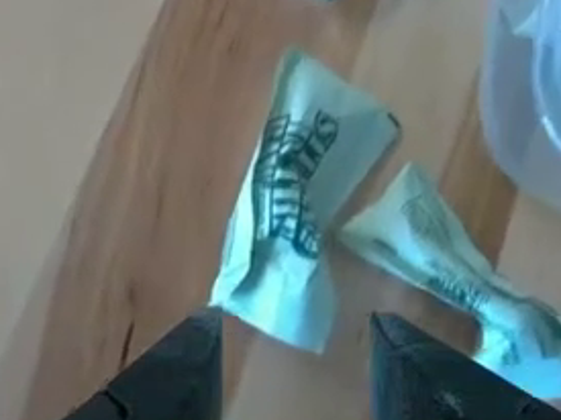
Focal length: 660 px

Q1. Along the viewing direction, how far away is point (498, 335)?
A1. 0.13 metres

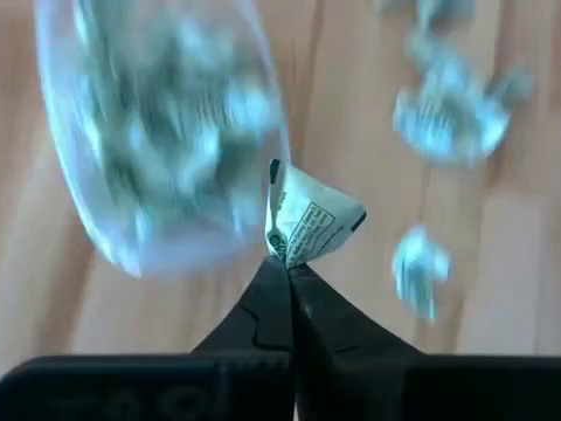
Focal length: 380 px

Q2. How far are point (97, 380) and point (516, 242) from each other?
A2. 0.27 metres

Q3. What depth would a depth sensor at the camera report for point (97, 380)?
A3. 0.03 metres

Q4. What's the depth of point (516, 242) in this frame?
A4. 0.25 metres

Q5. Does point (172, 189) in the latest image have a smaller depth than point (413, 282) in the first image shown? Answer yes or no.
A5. no

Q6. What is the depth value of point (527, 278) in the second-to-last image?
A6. 0.15 metres

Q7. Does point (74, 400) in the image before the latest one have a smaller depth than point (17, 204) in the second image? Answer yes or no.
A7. yes

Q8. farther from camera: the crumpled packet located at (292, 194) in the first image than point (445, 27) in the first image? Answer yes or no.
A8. no

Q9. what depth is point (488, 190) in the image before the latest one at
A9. 0.15 metres

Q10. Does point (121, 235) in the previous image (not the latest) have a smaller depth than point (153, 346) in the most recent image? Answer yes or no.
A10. yes

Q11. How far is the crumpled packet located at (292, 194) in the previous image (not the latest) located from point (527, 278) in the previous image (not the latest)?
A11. 0.06 metres

